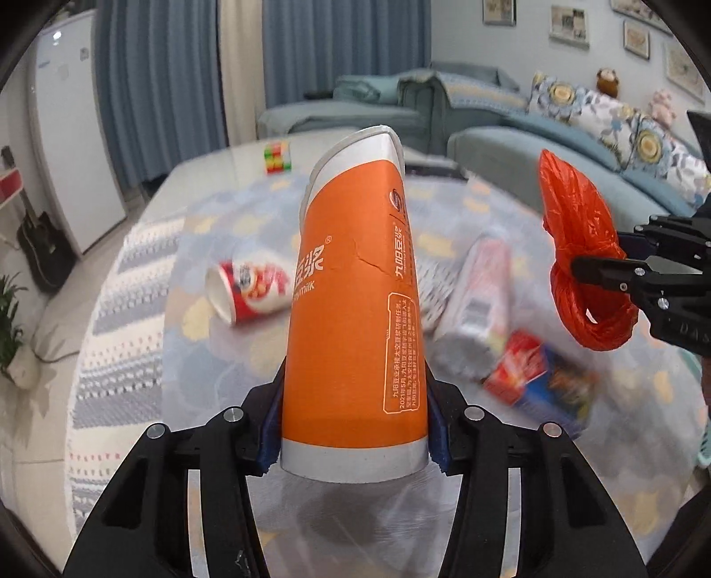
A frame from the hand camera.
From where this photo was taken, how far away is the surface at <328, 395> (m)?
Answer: Approximately 0.077 meters.
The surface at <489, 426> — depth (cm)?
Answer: Maybe 6.7 centimeters.
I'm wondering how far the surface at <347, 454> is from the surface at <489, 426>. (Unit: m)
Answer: I'd say 0.042 meters.
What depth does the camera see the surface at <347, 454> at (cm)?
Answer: It's about 6.9 centimeters away.
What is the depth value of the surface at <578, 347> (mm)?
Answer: About 194 millimeters.
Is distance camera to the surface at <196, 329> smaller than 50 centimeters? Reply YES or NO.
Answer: YES
